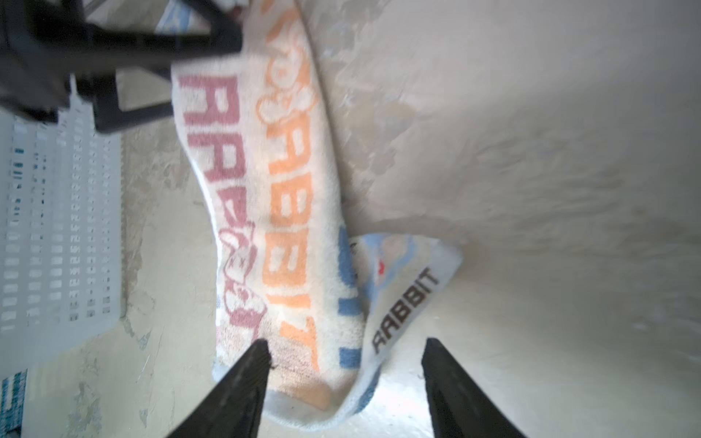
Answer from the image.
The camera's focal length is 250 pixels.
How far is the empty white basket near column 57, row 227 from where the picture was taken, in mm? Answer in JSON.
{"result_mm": 244}

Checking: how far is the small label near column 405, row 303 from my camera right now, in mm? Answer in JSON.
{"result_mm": 132}

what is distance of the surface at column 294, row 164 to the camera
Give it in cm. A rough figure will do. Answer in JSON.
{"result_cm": 18}

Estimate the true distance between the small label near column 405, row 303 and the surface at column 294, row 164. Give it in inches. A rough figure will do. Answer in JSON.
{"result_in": 5}

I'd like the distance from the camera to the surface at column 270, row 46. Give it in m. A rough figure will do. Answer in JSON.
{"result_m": 0.19}

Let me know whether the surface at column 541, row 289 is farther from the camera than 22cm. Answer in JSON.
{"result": false}

